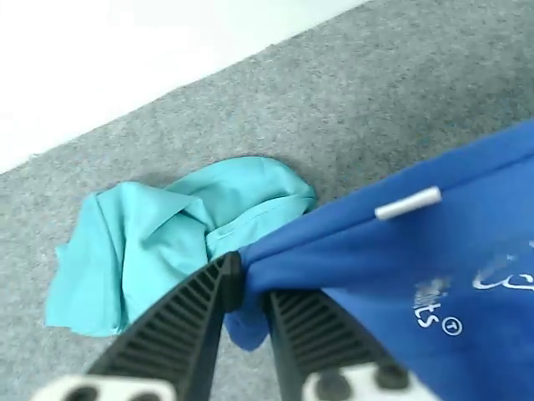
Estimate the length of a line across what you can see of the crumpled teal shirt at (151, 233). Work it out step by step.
Actual span ≈ 23.3 cm
Opposite edges: (46, 301), (268, 158)
Span in pixels = √((268 - 46)² + (301 - 158)²) = 264 px
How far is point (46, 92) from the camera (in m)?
0.348
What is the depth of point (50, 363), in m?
0.348
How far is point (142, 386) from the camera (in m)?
0.074
